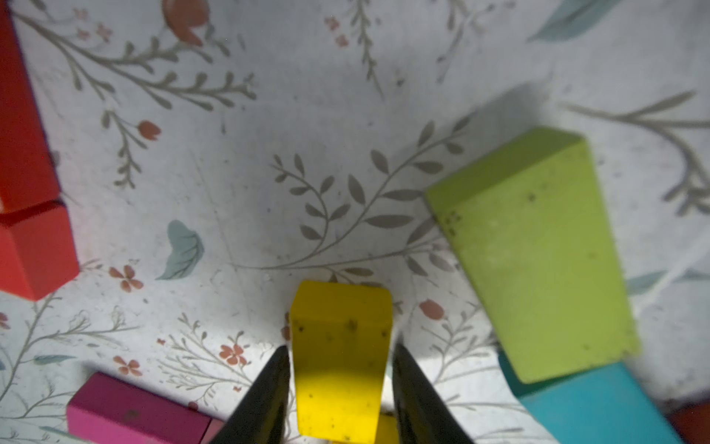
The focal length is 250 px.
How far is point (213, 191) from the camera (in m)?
0.07
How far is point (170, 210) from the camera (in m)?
0.08
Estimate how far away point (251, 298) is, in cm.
9.0
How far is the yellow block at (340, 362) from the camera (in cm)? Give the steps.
Real span: about 3.0 cm
Edge pixels: (289, 358), (386, 367)
Apparent span = sqrt((386 - 289)^2 + (367 - 358)^2) = 97 px
Depth = focal length * real span / apparent span = 250 * 3.0 / 97 = 7.7 cm
